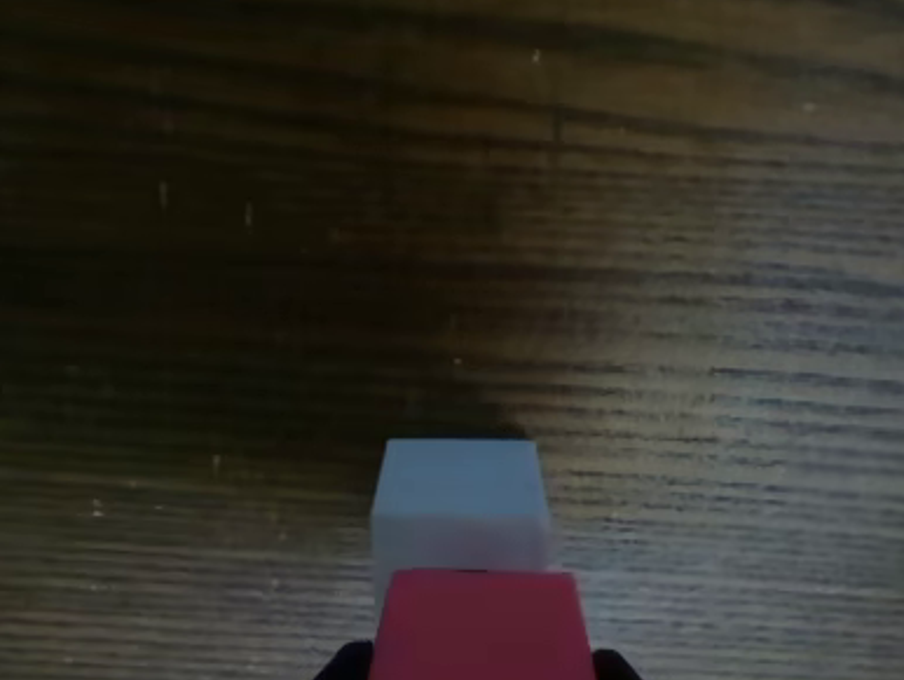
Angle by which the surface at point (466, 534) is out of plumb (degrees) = 51
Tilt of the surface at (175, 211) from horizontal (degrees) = 0
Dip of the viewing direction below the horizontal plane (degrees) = 75
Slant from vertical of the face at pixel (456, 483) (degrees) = 6
